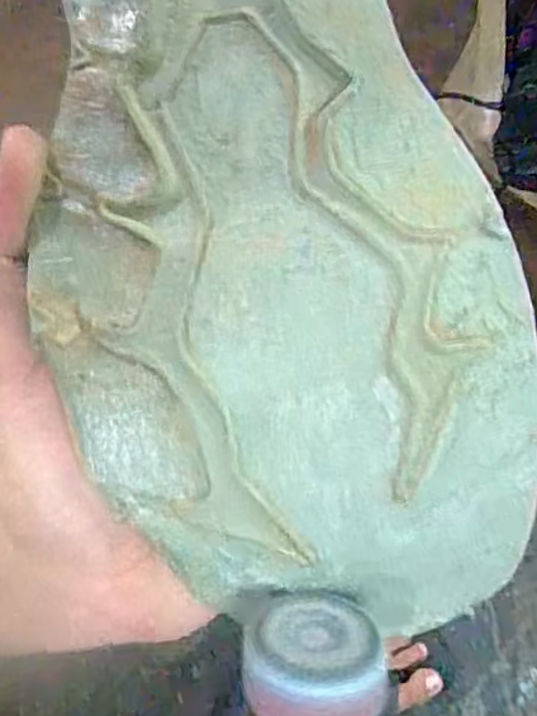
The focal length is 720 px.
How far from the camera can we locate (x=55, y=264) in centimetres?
17.9

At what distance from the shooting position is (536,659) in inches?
35.47

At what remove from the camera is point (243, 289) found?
0.172 m

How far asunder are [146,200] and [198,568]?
0.301 feet

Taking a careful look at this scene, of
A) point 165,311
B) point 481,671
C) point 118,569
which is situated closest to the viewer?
point 165,311

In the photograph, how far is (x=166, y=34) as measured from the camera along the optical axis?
183mm

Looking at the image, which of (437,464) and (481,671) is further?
(481,671)

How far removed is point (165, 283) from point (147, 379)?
0.077ft

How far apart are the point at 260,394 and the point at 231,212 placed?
4.5cm

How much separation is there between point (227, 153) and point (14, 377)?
80 millimetres

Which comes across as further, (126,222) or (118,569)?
(118,569)

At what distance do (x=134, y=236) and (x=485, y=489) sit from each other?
104 millimetres

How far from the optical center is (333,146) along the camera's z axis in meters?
0.174

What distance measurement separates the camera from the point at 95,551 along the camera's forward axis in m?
0.191

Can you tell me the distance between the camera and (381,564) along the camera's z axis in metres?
0.183

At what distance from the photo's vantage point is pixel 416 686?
854mm

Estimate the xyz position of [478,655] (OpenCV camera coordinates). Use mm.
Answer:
(242, 341, 905)

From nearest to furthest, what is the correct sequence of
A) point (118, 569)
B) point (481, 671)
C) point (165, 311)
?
point (165, 311)
point (118, 569)
point (481, 671)

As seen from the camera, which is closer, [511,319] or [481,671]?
[511,319]

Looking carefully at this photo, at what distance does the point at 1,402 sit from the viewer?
0.187m

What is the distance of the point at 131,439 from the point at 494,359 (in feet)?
0.290

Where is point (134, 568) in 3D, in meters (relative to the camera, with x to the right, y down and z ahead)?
(-0.035, 0.054, 0.196)

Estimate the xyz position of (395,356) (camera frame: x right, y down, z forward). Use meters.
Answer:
(0.029, -0.001, 0.170)
